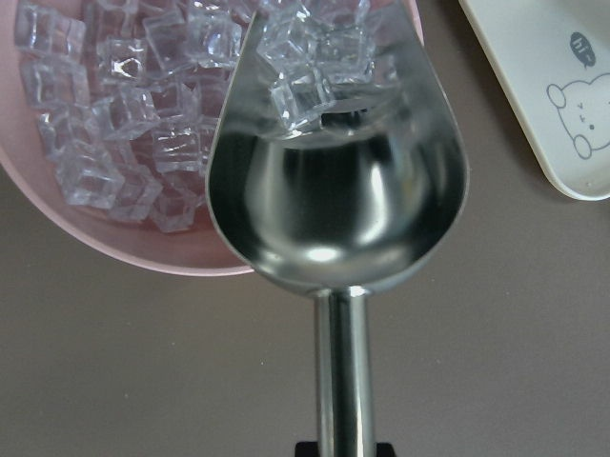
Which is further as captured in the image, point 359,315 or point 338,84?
point 338,84

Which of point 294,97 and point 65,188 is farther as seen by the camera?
point 65,188

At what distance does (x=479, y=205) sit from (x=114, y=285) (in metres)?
0.25

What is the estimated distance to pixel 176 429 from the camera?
0.876 feet

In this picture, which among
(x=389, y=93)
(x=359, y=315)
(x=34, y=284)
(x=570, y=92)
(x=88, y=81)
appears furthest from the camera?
(x=570, y=92)

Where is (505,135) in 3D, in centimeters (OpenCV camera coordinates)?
(14.2, -6.5, 31.3)

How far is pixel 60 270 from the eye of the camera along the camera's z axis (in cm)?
27.0

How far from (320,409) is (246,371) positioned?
17.9 centimetres

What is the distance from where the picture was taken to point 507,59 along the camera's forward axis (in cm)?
31.9

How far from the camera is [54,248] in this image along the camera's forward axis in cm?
27.1

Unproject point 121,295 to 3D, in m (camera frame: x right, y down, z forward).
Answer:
(-0.114, 0.042, 0.272)

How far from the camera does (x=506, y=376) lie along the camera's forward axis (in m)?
0.29

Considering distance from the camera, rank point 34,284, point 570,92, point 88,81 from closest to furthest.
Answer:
point 88,81, point 34,284, point 570,92

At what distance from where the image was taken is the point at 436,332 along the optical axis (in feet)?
0.96

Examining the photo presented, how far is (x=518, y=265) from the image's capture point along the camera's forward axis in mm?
304

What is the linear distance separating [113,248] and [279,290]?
0.380 feet

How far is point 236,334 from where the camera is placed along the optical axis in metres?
0.28

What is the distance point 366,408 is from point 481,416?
0.734ft

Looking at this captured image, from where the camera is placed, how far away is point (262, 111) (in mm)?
139

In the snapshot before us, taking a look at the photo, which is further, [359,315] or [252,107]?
[252,107]

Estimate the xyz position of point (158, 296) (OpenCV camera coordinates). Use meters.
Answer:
(-0.092, 0.043, 0.274)

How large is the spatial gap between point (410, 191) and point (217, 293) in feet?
0.60

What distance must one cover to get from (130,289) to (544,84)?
32.0cm
